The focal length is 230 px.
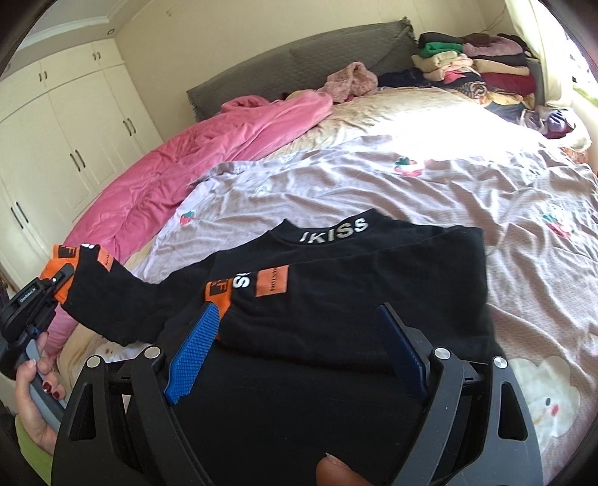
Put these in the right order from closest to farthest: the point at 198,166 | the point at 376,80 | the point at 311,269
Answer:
the point at 311,269 < the point at 198,166 < the point at 376,80

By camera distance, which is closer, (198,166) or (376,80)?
(198,166)

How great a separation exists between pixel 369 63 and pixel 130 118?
2.519 meters

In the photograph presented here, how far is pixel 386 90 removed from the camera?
4.045 ft

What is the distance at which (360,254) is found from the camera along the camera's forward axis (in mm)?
266

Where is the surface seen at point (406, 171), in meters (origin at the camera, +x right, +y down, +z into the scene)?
(0.207, -0.141, 0.385)

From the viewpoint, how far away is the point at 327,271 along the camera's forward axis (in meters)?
0.268

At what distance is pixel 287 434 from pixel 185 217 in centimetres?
62.7

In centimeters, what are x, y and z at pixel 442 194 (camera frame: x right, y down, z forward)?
(22.7, -8.0, 30.2)

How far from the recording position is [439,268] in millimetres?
208

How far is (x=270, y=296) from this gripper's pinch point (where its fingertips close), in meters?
0.143

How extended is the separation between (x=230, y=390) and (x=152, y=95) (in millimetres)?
3038

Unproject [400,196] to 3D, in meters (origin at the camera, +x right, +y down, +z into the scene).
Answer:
(0.167, -0.080, 0.340)

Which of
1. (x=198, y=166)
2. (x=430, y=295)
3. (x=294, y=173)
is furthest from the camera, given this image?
(x=198, y=166)

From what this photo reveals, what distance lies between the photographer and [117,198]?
2.380ft

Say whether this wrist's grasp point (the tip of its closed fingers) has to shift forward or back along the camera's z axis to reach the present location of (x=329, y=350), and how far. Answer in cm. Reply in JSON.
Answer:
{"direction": "forward", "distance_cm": 6.8}

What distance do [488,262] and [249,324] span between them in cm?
28.9

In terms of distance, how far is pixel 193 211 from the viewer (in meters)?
0.638

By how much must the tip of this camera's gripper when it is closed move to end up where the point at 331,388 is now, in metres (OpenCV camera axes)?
(0.029, 0.087, 0.040)

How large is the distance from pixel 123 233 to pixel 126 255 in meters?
0.099

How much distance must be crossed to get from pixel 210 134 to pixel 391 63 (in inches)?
60.75

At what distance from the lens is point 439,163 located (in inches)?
13.52

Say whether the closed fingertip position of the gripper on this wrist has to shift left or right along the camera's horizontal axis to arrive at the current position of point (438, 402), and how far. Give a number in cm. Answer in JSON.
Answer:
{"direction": "right", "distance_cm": 4.0}

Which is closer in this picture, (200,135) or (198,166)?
(198,166)

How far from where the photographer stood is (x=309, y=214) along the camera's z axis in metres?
0.386

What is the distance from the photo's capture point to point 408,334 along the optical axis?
0.081 m

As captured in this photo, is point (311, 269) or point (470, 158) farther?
point (470, 158)
